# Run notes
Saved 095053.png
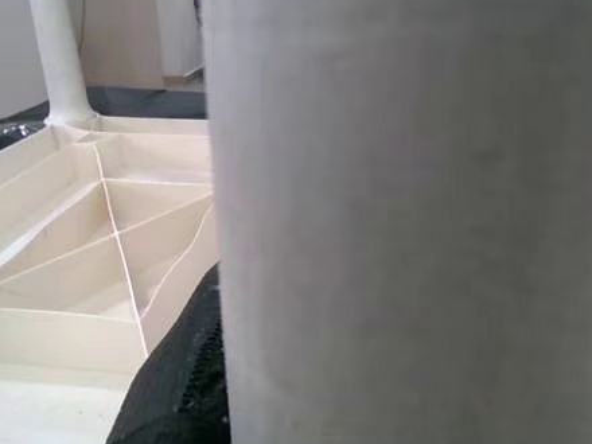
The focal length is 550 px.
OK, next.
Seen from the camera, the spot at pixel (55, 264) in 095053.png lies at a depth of 32 cm.
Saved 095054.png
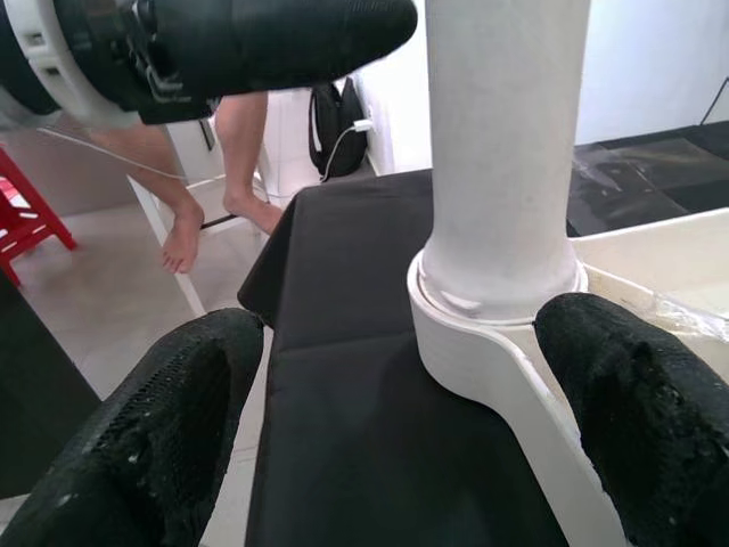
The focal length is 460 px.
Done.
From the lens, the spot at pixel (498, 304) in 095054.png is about 21 cm away.
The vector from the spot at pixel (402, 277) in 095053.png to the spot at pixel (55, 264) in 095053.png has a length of 30 cm.
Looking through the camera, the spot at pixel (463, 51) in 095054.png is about 15 cm away.
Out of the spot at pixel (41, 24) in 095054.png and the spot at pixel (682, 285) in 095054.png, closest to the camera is the spot at pixel (41, 24) in 095054.png.
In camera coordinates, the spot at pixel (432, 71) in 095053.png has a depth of 5 cm.
